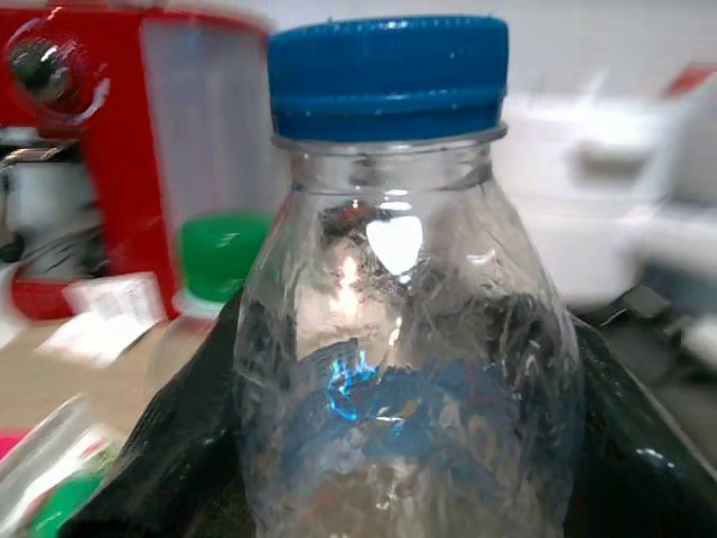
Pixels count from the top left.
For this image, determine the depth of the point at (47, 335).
Relative to the camera, the point at (47, 335) sits at a depth of 40.8cm.
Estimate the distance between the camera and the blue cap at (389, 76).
The blue cap at (389, 76) lies at roughly 5.6cm from the camera.
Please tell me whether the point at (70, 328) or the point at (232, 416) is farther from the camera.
As for the point at (70, 328) and the point at (232, 416), the farther away is the point at (70, 328).
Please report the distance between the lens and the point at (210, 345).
The distance from the camera to the point at (210, 345) is 7.1cm.
